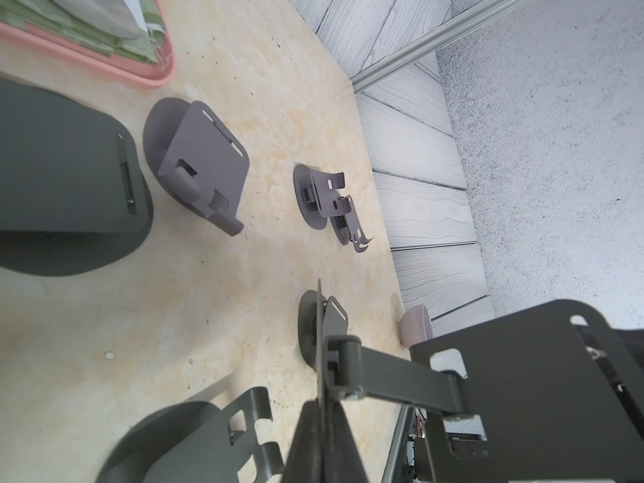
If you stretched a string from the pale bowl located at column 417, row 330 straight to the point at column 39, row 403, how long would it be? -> 588 mm
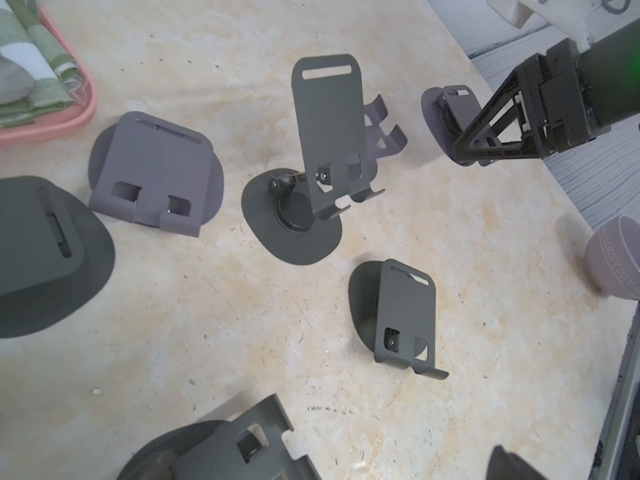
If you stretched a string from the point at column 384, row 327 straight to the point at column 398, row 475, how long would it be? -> 94 mm
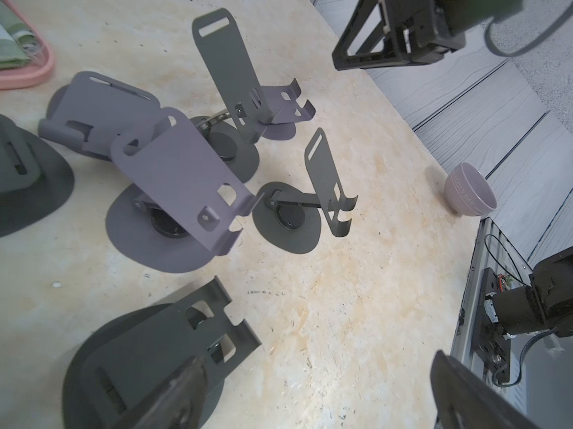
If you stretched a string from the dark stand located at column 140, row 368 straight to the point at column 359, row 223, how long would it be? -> 266 mm
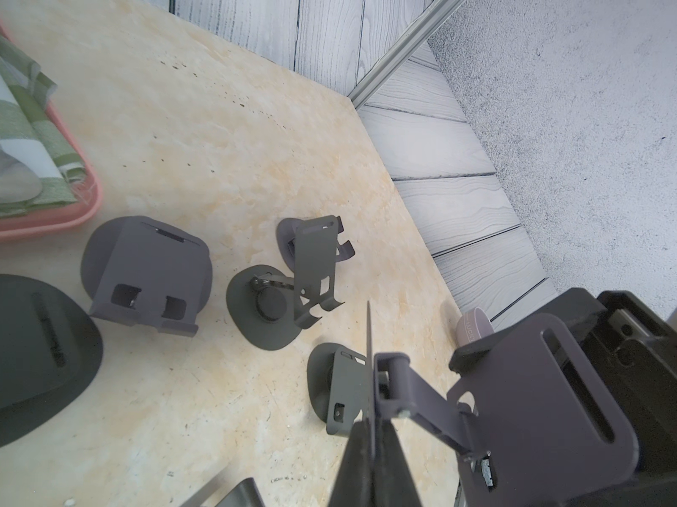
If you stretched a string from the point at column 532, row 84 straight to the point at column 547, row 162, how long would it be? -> 152 mm
